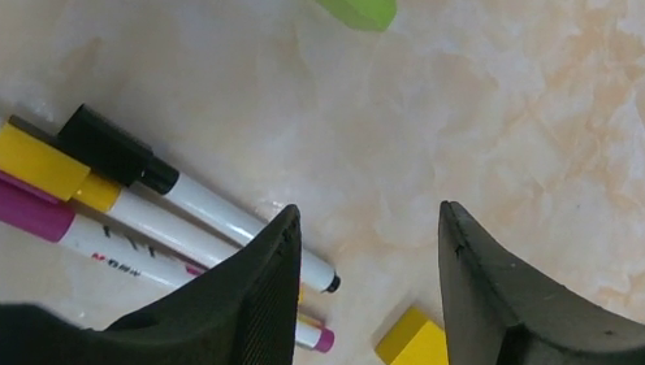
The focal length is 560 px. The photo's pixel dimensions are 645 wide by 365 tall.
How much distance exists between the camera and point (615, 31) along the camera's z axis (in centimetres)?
23.1

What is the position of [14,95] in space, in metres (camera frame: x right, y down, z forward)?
(-0.084, -0.024, 0.161)

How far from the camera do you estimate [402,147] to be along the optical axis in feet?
0.687

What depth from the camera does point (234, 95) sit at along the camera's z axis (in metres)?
0.182

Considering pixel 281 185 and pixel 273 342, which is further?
pixel 281 185

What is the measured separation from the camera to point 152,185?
172 mm

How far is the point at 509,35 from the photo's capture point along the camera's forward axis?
8.35 inches

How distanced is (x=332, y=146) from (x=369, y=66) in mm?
31

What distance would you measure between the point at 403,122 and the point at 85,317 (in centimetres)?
12.4

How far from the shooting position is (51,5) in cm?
15.7

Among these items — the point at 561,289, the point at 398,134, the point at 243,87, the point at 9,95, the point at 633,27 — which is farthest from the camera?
the point at 633,27

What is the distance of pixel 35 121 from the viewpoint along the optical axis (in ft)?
0.541

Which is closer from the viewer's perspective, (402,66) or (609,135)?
(402,66)

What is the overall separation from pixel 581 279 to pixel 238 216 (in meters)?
0.174

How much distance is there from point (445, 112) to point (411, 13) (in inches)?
1.58

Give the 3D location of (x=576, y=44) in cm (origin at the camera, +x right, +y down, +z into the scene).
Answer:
(10.8, -5.8, 22.5)

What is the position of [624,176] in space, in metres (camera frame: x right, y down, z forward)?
(0.145, -0.003, 0.257)

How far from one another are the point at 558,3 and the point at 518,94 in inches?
1.60

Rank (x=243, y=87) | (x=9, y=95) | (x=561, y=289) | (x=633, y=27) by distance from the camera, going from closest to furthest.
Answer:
(x=561, y=289)
(x=9, y=95)
(x=243, y=87)
(x=633, y=27)

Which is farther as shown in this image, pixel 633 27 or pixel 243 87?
pixel 633 27

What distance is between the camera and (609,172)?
0.829 ft

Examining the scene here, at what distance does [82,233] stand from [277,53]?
0.079 meters

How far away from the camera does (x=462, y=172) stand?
0.222m
